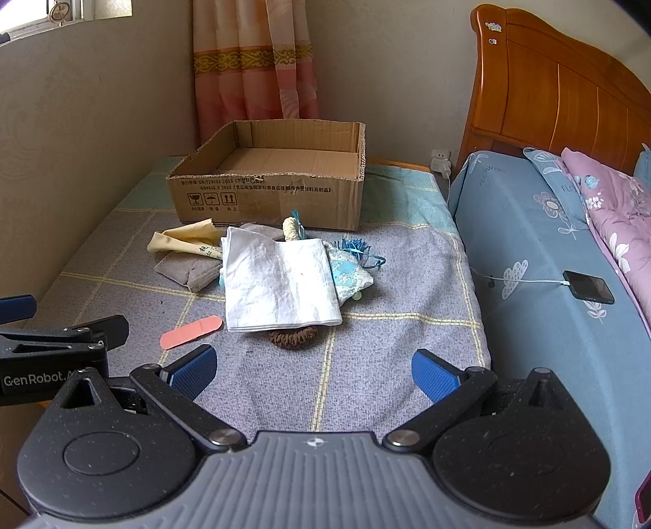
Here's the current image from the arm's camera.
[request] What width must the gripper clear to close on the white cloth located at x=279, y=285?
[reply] about 4.1 inches
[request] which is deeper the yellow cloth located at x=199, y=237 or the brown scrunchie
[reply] the yellow cloth
